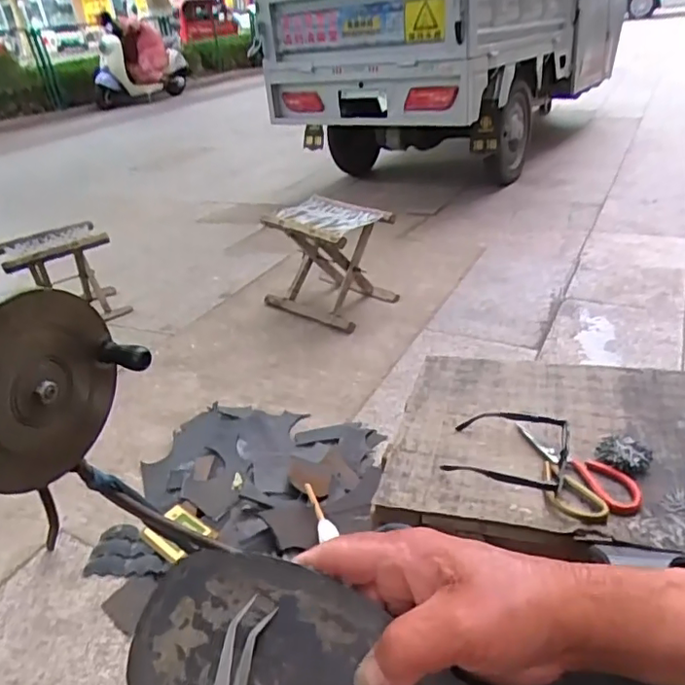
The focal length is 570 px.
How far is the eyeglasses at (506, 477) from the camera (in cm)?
73.2
